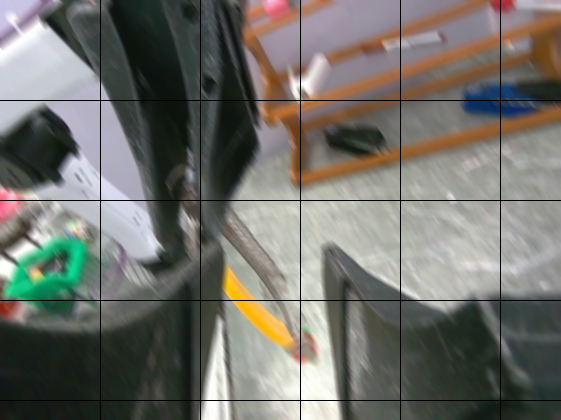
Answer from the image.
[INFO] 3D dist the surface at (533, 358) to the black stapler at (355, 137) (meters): 0.66
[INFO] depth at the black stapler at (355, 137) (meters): 0.67
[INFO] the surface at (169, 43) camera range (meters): 0.18
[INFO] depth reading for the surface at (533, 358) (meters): 0.03
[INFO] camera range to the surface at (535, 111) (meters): 0.56
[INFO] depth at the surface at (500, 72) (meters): 0.67
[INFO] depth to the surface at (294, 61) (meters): 0.70
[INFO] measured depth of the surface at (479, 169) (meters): 0.57
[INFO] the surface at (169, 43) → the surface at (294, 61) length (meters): 0.57
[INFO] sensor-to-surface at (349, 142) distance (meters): 0.69
